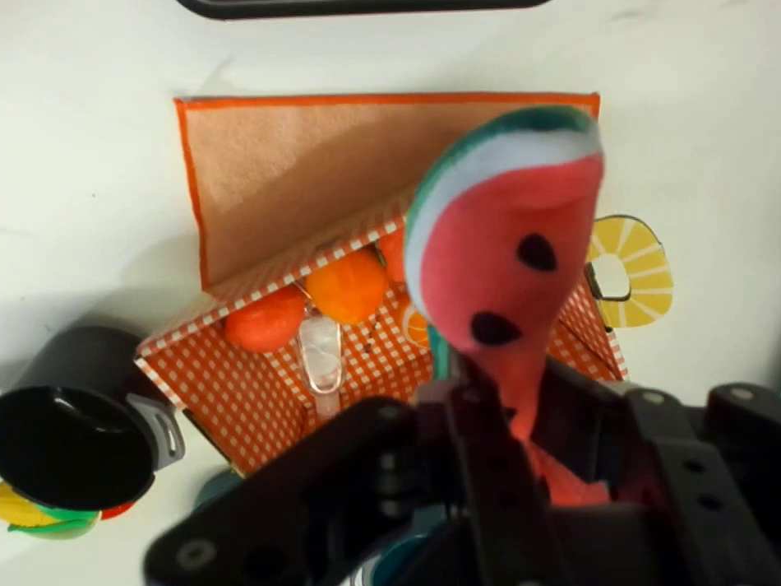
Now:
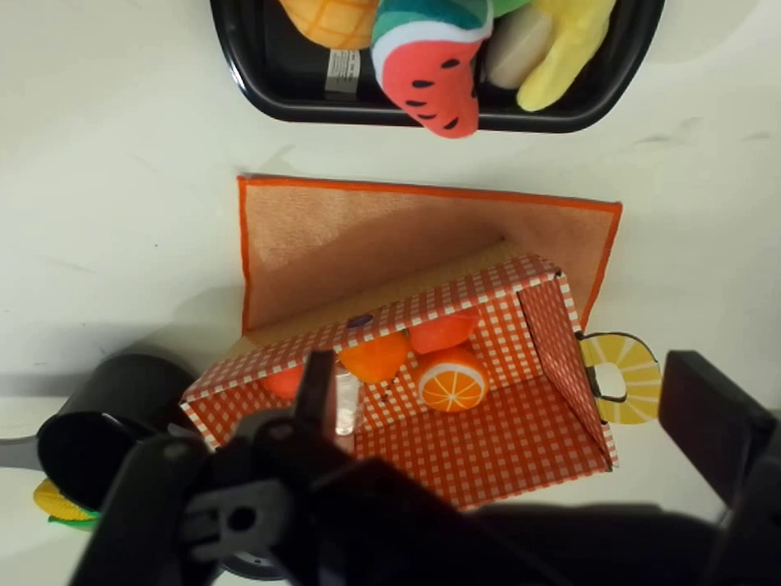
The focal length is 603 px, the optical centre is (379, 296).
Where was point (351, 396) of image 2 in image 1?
[330, 348]
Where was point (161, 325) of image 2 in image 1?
[111, 290]
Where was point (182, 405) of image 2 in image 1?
[137, 361]
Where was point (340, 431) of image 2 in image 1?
[322, 389]
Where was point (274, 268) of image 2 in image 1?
[228, 208]
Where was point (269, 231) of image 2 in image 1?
[218, 164]
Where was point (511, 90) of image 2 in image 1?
out of view
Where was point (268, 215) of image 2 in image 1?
[214, 144]
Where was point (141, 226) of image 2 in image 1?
[73, 174]
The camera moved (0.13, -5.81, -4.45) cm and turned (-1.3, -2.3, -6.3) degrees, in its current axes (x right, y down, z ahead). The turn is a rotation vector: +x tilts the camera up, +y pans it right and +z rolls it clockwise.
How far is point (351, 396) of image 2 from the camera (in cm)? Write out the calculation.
Match in image 1: (330, 348)
Lens distortion: small
With the camera's turn undone = (330, 348) rotated by (1.3, 2.3, 6.3) degrees = (350, 330)
Disparity in y = 330 − 396 = -66 px
Pixels from centre = 330 − 296 = 34 px
Depth = (focal length × move down − pixels from centre × move ahead) / disparity = (603 × (-5.81) − 34 × (-4.45)) / (-66) = (-3503.43 − (-151.3)) / (-66) = -3352.13 / (-66) = 50.8 cm
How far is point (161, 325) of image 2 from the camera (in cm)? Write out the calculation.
Match in image 1: (111, 290)
Lens distortion: small
With the camera's turn undone = (111, 290) rotated by (1.3, 2.3, 6.3) degrees = (142, 249)
Disparity in y = 249 − 325 = -76 px
Pixels from centre = 249 − 296 = -47 px
Depth = (focal length × move down − pixels from centre × move ahead) / disparity = (603 × (-5.81) − (-47) × (-4.45)) / (-76) = (-3503.43 − 209.15) / (-76) = -3712.58 / (-76) = 48.8 cm
